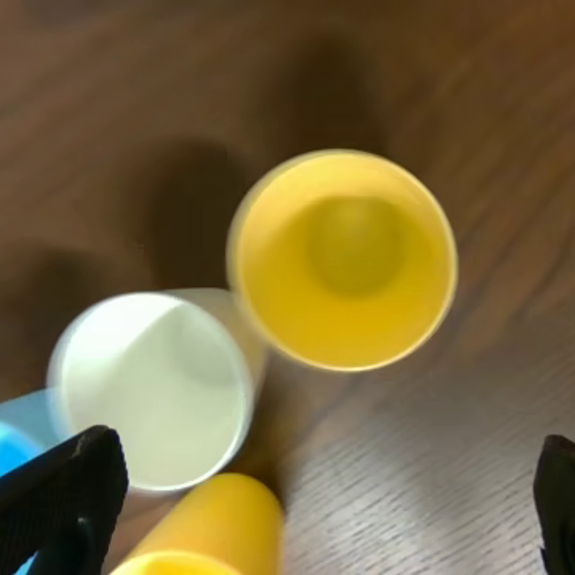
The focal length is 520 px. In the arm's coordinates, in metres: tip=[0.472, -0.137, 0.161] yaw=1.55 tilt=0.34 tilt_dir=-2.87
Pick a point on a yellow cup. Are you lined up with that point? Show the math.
Yellow cup: pixel (344, 257)
Spot straight below the gripper: (349, 357)
Gap right in the picture ≈ -0.008 m
Gap up in the picture ≈ 0.032 m
Picture right, in the arm's axes = (cos(yaw), sin(yaw)) = (cos(1.55), sin(1.55)) = (0.021, 1.000)
Picture up, in the arm's axes = (-sin(yaw), cos(yaw)) = (-1.000, 0.021)
Move = gap right × picture right + gap up × picture up = -0.008 × (0.021, 1.000) + 0.032 × (-1.000, 0.021) = (-0.032, -0.007) m
New position = tip + move = (0.472, -0.137) + (-0.032, -0.007) = (0.440, -0.144) m
Length of the move = √((-0.032)² + (-0.007)²) = 0.033 m
Lined up (within 0.02 m)? 0.033 ≥ 0.02, so no
